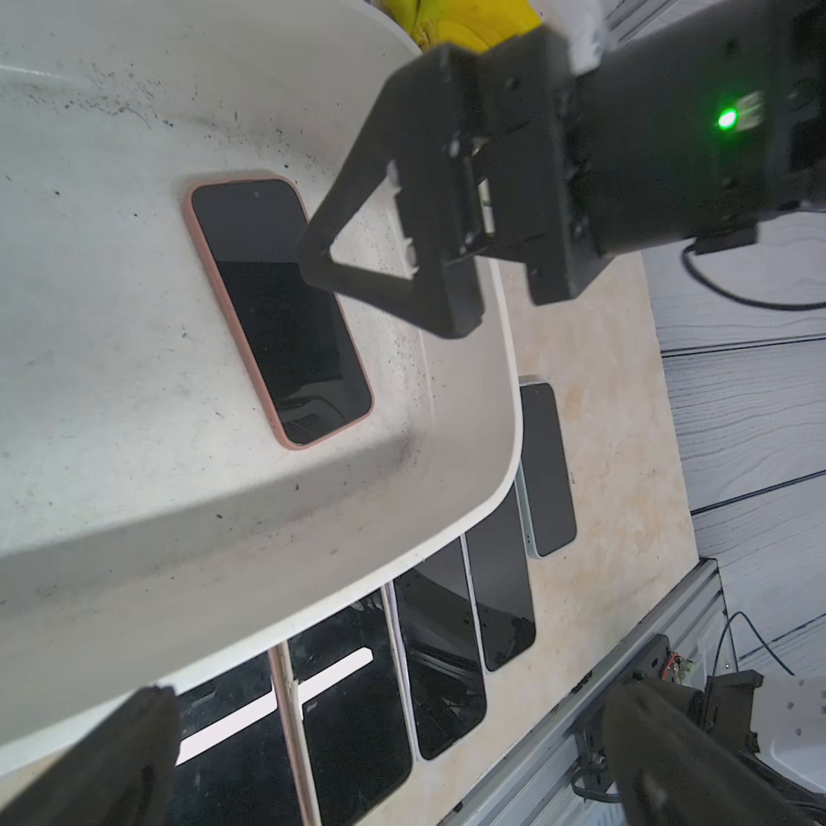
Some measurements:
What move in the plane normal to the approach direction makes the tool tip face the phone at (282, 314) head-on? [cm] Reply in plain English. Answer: Lining up the fingers on the phone at (282, 314) means moving them 5.5 centimeters to the left and 2.1 centimeters up.
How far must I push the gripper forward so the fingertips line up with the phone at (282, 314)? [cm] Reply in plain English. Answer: To be level with the phone at (282, 314), the gripper must still advance 21.4 centimeters.
